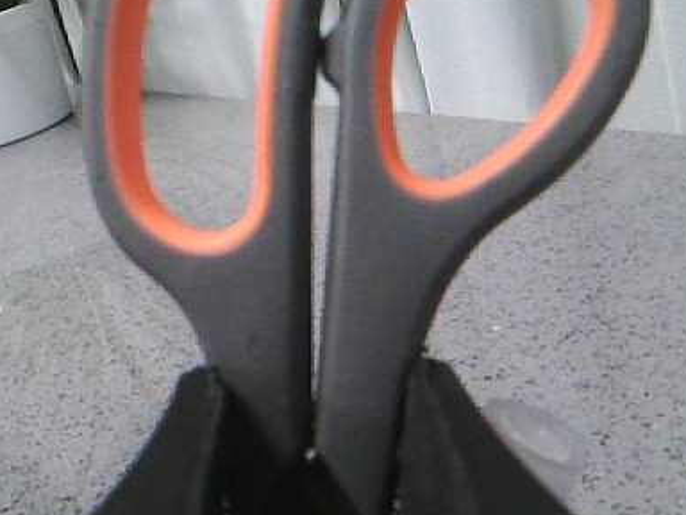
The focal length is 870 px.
What's the depth to the surface at (72, 0)? [mm]
=> 995 mm
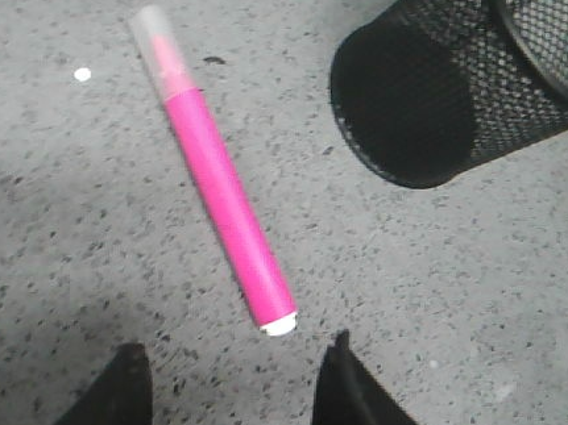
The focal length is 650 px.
What's the depth to the surface at (567, 234)? [mm]
=> 342 mm
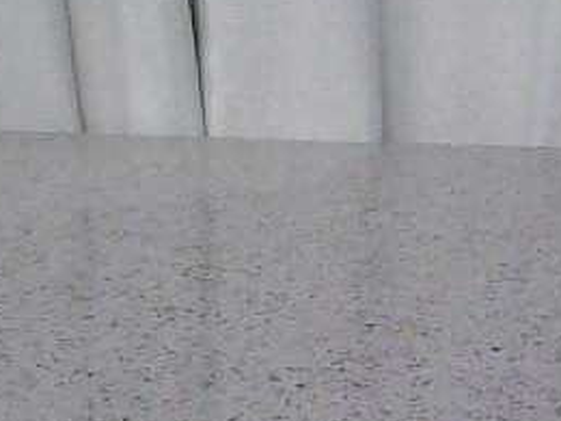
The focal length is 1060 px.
What's the depth to the surface at (406, 11)? [mm]
=> 629 mm
